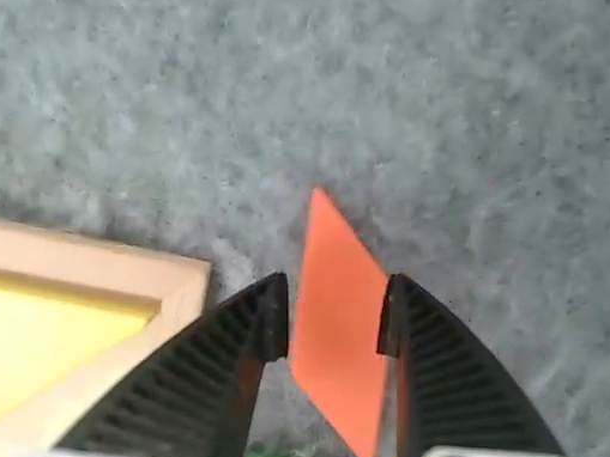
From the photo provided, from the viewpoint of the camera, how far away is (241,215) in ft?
0.478

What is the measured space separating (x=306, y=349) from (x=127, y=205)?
0.202ft

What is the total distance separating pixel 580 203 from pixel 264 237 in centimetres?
8.9

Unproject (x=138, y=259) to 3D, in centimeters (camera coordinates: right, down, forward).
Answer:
(-4.1, 0.8, 13.6)

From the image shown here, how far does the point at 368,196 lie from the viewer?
14.8 centimetres

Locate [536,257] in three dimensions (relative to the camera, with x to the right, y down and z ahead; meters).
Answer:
(0.065, 0.008, 0.153)

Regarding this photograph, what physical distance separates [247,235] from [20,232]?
55mm

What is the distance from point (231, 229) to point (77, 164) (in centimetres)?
4.3

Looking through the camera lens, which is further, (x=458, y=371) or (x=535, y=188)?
(x=535, y=188)

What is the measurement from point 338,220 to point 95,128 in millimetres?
67

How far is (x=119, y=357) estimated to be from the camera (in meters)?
0.139

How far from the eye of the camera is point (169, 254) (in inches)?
5.55

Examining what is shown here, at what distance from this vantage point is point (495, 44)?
0.144 meters

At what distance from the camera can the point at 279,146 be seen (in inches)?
5.67

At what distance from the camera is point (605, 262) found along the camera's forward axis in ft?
0.508

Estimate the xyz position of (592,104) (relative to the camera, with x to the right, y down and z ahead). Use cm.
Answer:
(7.9, -3.4, 14.9)

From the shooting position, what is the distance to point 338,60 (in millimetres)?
142

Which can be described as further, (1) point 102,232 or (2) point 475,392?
(1) point 102,232

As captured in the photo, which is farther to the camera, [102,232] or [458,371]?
[102,232]

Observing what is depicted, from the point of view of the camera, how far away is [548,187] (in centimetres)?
15.1

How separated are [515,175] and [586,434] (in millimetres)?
79
